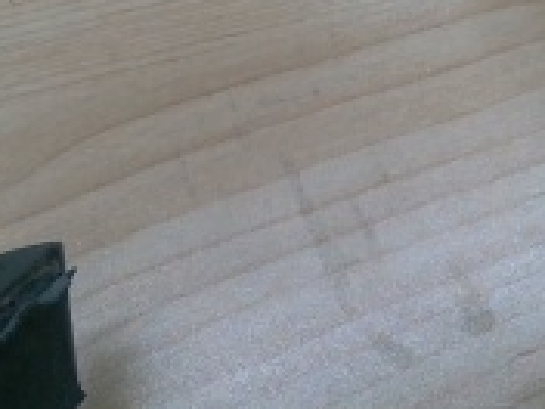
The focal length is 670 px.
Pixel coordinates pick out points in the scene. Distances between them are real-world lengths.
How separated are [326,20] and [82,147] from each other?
2.27 inches

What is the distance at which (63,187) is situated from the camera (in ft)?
0.41

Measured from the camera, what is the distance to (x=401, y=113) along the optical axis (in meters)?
0.13

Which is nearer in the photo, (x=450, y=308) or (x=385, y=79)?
(x=450, y=308)

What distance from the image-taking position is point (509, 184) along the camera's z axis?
0.418 ft

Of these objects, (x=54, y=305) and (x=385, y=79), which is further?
(x=385, y=79)

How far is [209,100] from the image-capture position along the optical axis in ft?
0.44

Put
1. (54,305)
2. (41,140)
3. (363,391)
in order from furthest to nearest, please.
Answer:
(41,140), (363,391), (54,305)

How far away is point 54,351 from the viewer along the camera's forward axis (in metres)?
0.08

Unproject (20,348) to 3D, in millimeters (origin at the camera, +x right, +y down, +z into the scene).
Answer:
(-28, 16, 75)

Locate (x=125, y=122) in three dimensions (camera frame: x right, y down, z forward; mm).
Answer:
(-28, -16, 132)

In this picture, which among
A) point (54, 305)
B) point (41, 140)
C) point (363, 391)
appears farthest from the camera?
point (41, 140)

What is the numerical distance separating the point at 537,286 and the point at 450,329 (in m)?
0.02

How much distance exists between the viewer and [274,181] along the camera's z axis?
126 millimetres

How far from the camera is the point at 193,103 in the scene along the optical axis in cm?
13.4

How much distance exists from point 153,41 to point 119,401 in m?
0.07

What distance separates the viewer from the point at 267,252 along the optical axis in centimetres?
12.0

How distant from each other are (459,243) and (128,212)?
0.06 m

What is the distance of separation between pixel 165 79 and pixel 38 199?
0.04m

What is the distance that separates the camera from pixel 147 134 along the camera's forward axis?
131 mm

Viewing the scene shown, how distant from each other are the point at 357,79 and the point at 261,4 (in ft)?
0.09

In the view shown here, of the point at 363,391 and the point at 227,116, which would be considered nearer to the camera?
the point at 363,391

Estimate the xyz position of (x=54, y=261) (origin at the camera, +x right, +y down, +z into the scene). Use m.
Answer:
(-0.027, 0.007, 0.085)
